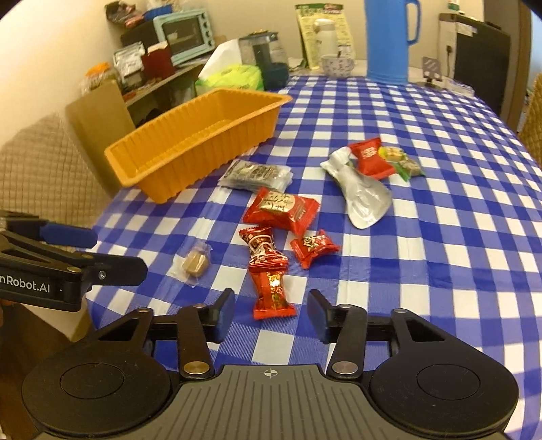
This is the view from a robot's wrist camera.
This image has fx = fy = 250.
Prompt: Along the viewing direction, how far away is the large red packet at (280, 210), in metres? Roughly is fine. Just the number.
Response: 0.24

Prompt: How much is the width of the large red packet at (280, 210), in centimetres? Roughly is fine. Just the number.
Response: 4

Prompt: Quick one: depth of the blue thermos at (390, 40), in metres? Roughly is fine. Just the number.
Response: 0.47

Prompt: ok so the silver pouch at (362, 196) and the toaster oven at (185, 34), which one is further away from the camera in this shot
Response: toaster oven

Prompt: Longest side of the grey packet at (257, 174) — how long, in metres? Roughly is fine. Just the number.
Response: 0.09

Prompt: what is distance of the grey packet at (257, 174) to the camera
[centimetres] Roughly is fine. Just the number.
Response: 30

